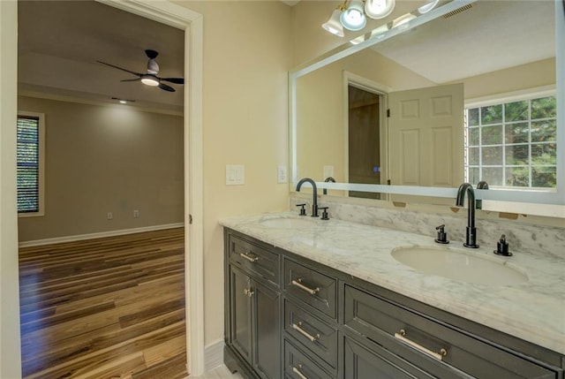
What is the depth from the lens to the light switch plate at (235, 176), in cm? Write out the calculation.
Opposite edges: (235, 164), (235, 185)
Real size across the view: about 13.8 cm
Apparent size = 185 - 164 = 21 px
Focal length: about 250 px
Distance from the camera = focal length * real size / apparent size = 250 * 13.8 / 21 = 164.3 cm
